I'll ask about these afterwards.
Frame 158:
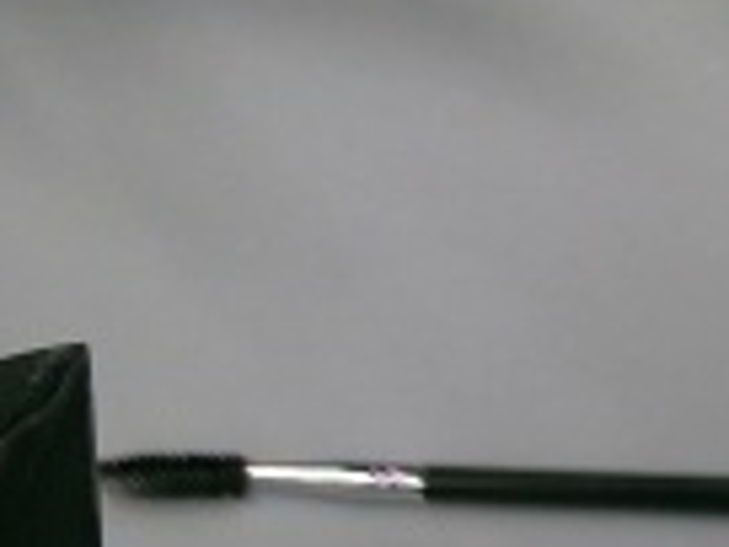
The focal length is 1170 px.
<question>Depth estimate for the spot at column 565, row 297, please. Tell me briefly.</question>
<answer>About 21.2 cm from the camera.</answer>
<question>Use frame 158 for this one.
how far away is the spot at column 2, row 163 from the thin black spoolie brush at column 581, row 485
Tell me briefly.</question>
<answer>~15.0 cm</answer>
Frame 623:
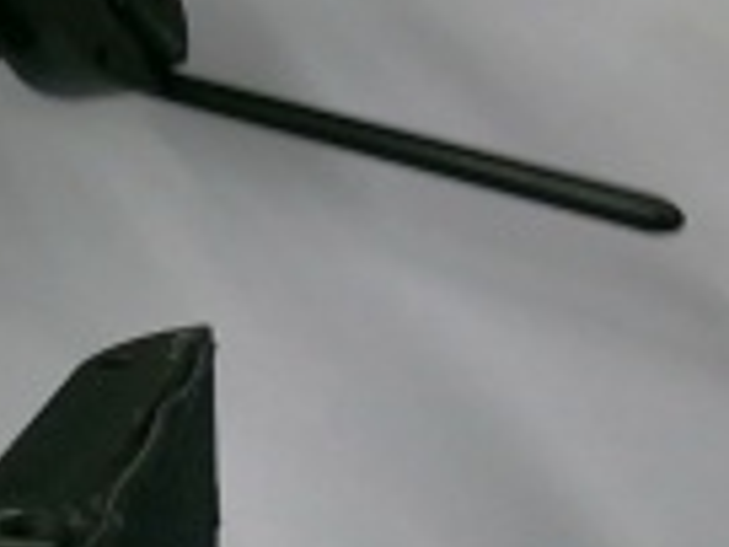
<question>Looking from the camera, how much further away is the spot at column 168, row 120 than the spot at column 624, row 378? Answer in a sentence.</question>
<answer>The spot at column 168, row 120 is 6.2 cm farther back.</answer>
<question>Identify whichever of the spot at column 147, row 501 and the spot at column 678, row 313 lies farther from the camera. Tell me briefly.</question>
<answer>Looks like the spot at column 678, row 313.</answer>
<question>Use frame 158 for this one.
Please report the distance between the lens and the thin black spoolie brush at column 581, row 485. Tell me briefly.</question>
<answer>Approximately 18.3 cm.</answer>
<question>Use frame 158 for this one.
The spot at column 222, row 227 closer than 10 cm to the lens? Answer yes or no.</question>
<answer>No</answer>
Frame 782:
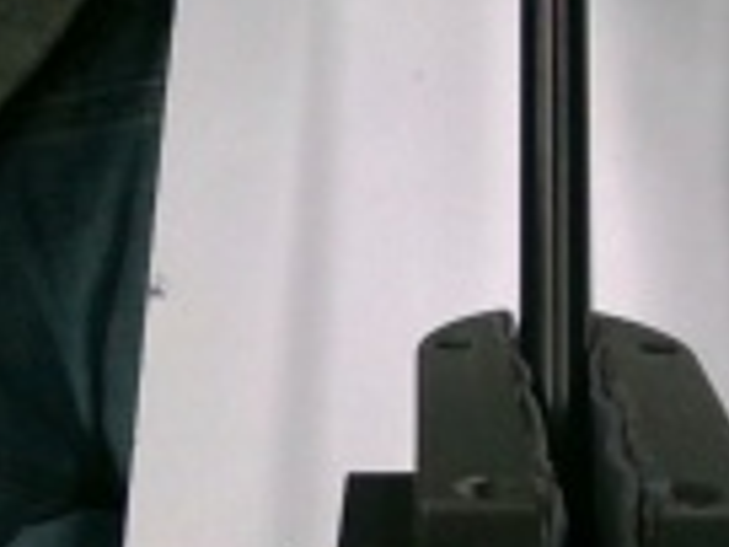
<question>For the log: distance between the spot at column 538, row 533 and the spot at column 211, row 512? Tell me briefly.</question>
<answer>About 11.1 cm.</answer>
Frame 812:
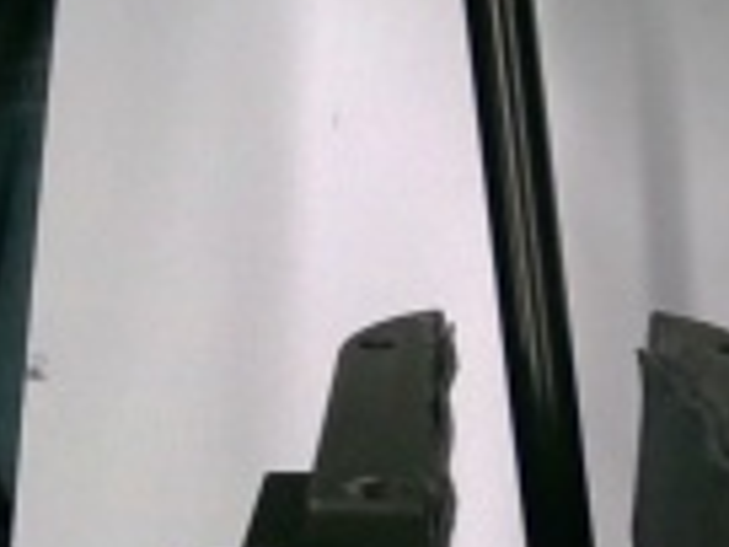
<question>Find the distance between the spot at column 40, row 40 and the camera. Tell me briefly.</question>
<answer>Maybe 30.2 cm.</answer>
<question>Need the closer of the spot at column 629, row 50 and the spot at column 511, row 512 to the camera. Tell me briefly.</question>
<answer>the spot at column 511, row 512</answer>
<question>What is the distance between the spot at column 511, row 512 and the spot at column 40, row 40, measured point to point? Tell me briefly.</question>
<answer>About 19.8 cm apart.</answer>
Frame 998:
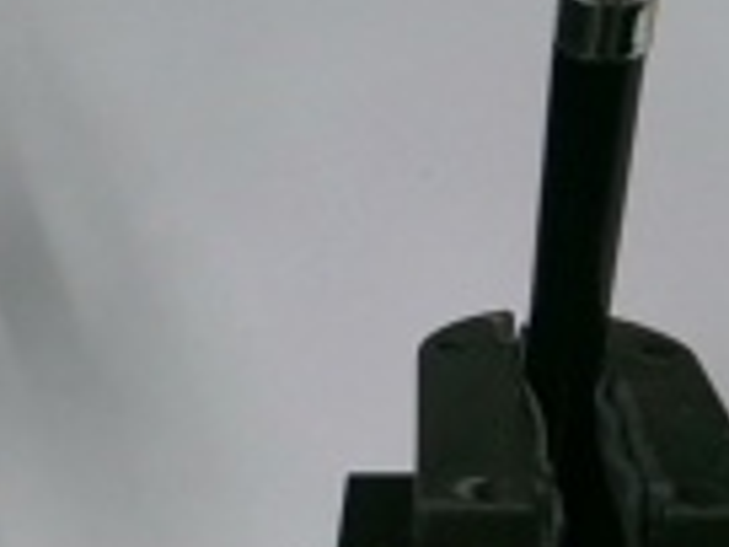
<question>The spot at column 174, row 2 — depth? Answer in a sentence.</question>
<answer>I'd say 47.9 cm.</answer>
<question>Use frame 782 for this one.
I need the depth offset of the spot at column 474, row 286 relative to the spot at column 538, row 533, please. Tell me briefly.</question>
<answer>by 11.4 cm</answer>
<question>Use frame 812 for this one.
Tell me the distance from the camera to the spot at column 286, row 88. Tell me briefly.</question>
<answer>18.7 cm from the camera.</answer>
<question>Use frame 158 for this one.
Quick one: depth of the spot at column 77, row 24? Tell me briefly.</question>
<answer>Close to 29.2 cm.</answer>
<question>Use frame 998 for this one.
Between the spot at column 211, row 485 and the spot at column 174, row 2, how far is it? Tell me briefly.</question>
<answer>Close to 22.9 cm.</answer>
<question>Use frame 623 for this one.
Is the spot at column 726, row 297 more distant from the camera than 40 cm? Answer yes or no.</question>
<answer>No</answer>
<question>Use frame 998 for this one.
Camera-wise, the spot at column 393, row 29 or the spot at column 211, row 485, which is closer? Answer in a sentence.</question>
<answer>That's the spot at column 211, row 485.</answer>
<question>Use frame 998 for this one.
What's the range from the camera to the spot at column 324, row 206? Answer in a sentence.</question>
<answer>Its depth is about 38.8 cm.</answer>
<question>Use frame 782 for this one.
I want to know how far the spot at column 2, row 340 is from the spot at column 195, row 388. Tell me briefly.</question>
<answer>15.8 cm or so.</answer>
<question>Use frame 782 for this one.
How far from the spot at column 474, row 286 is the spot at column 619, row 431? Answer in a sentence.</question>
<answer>The distance is about 10.5 cm.</answer>
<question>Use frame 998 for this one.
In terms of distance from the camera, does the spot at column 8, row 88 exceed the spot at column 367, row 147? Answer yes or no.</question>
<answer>Yes</answer>
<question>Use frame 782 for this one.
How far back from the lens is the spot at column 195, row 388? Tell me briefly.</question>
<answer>Estimated at 18.8 cm.</answer>
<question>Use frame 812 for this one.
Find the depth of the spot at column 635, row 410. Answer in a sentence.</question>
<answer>Its depth is about 16.4 cm.</answer>
